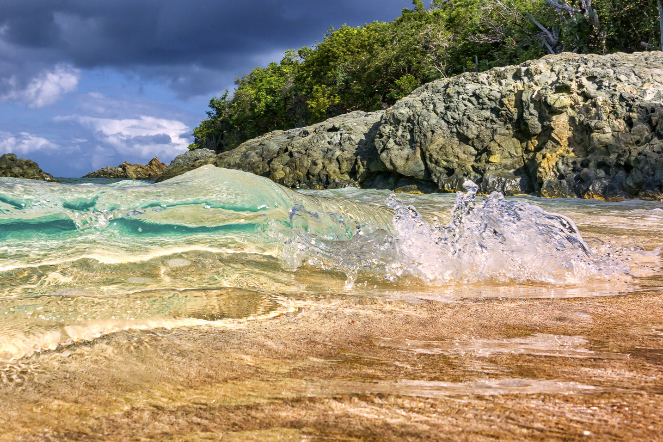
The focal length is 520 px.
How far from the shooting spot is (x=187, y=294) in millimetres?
2283

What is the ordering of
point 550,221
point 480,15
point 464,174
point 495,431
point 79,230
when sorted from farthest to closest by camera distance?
1. point 480,15
2. point 464,174
3. point 550,221
4. point 79,230
5. point 495,431

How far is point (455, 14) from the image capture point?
2303 centimetres

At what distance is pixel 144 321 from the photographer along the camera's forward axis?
190 centimetres

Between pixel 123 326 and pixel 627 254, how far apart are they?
3.50m

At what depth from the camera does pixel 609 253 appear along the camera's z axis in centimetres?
384

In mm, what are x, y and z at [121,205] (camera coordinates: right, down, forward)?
(-1273, -96, 3058)

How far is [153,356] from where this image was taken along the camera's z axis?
1.57 m

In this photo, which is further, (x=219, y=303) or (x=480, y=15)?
(x=480, y=15)

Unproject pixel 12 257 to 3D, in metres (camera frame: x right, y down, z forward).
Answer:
(-1.66, 0.19, 2.58)

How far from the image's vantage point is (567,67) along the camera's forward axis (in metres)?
12.1

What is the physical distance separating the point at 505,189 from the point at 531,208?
904cm

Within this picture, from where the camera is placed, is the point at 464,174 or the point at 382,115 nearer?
the point at 464,174

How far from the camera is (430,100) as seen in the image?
1404 centimetres

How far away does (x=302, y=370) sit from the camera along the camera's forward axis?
4.83 feet

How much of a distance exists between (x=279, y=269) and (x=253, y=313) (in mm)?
1023

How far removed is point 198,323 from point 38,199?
1.59 metres

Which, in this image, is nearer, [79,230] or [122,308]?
[122,308]

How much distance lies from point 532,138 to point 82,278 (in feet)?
38.6

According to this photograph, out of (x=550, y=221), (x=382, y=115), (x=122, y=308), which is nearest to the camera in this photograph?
(x=122, y=308)

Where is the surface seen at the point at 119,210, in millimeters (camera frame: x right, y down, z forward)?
(-1280, -65, 3041)

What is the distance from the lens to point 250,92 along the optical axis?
3741 centimetres

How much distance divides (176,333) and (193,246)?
134 centimetres
